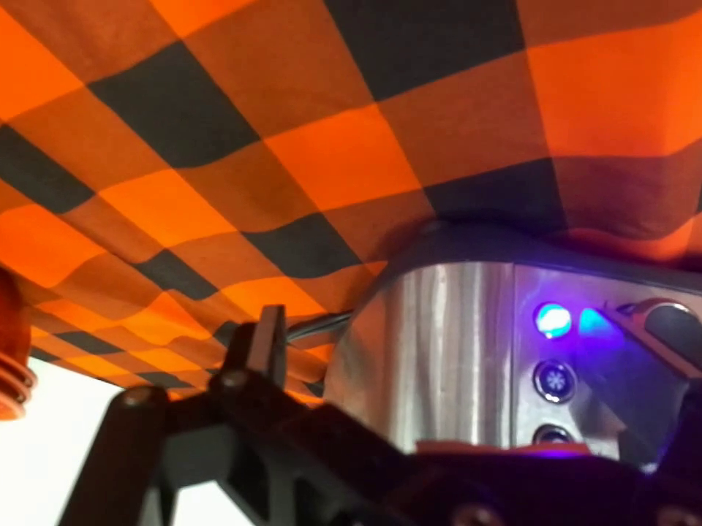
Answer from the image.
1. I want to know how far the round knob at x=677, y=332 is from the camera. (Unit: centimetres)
16.1 cm
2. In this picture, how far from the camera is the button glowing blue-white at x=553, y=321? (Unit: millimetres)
163 mm
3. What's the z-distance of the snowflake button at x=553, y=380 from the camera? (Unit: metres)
0.159 m
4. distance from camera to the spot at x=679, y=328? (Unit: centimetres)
16.1 cm
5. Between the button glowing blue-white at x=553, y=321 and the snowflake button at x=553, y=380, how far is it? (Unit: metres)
0.018 m
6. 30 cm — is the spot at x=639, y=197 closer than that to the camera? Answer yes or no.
Yes
